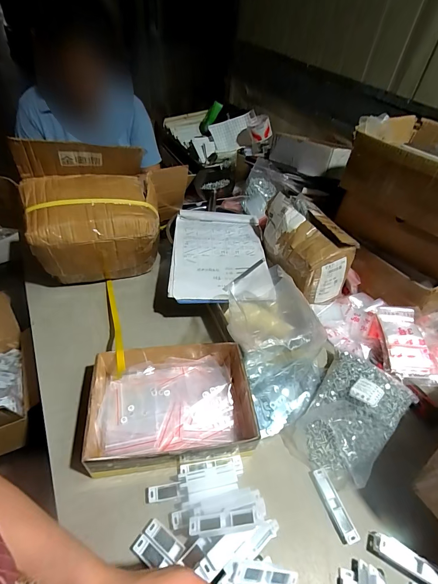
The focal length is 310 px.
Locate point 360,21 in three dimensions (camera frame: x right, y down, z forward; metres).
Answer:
(0.456, -0.875, 1.008)

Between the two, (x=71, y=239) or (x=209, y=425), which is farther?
(x=71, y=239)

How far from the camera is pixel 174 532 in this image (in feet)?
1.384

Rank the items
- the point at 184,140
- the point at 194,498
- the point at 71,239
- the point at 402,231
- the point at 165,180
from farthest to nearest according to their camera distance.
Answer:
the point at 184,140
the point at 165,180
the point at 402,231
the point at 71,239
the point at 194,498

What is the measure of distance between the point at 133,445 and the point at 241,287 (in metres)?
0.349

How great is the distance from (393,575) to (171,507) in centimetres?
30.9

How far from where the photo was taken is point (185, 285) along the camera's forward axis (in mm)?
642

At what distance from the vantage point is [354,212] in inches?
28.99

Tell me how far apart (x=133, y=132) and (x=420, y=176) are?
91.1cm

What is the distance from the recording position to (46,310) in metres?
0.655

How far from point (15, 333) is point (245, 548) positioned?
731 mm

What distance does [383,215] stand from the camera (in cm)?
68.1

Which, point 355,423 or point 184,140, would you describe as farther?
point 184,140

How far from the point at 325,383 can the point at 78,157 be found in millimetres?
623

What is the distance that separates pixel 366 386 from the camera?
0.517 metres

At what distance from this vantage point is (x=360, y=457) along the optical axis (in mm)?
499

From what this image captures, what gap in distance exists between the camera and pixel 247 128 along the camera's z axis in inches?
49.17

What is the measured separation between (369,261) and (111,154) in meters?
0.625

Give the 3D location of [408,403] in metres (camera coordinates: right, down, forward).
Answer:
(0.339, 0.198, 0.556)

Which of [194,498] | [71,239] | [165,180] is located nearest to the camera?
[194,498]

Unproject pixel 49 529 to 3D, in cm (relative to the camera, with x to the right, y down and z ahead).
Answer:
(-17.2, 24.0, 31.6)

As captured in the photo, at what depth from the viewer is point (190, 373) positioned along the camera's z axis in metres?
0.565

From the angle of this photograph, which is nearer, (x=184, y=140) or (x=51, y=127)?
(x=51, y=127)
